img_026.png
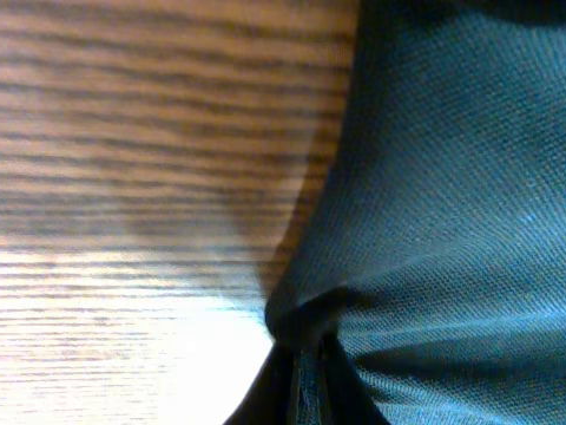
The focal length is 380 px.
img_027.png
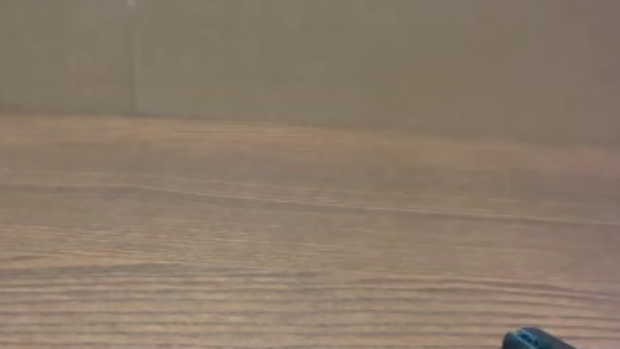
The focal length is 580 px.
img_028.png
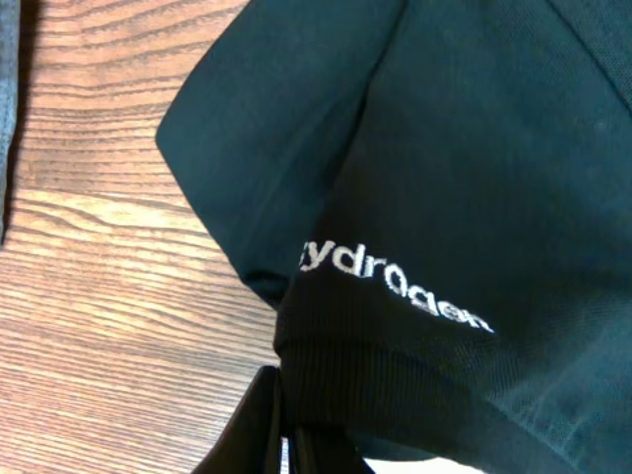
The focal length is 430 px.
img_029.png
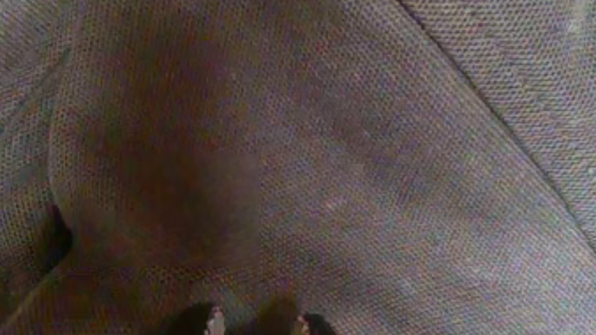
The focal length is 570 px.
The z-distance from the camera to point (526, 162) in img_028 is 157 mm.
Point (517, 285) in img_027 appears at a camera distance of 433 mm.
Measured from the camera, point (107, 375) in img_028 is 217 mm away.
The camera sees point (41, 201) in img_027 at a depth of 453 mm.
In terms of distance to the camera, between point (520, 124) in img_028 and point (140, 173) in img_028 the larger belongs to point (140, 173) in img_028.
